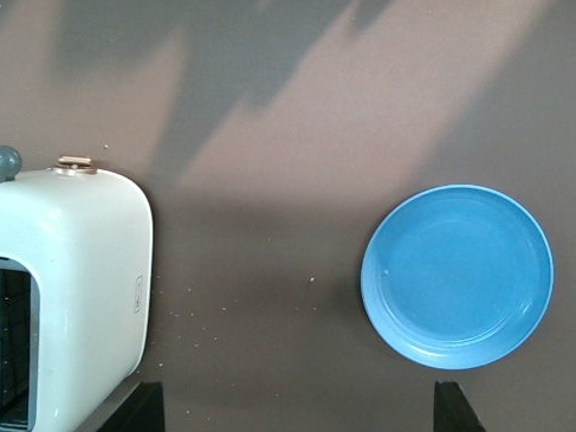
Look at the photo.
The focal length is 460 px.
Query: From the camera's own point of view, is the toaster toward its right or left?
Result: left
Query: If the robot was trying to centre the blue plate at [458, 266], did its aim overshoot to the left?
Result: yes
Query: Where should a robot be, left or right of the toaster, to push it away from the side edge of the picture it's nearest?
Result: left
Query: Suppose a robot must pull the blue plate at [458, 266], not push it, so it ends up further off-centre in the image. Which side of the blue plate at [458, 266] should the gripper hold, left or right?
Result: right
